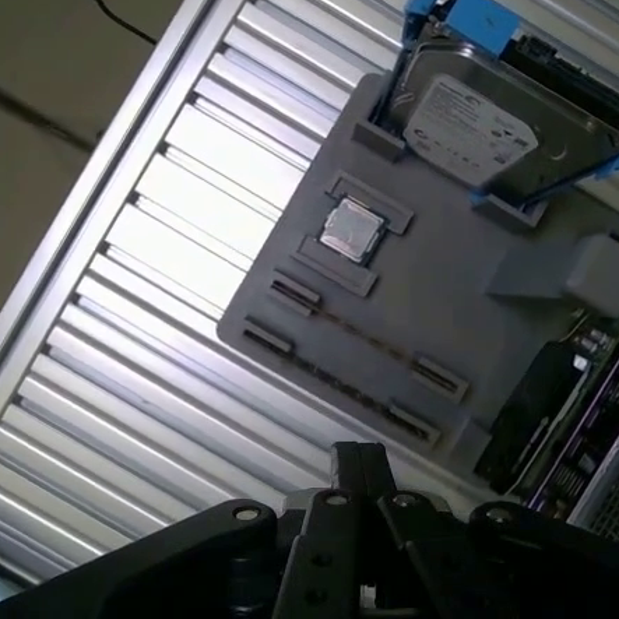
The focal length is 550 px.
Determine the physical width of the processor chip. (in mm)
34 mm
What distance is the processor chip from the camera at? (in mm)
356 mm
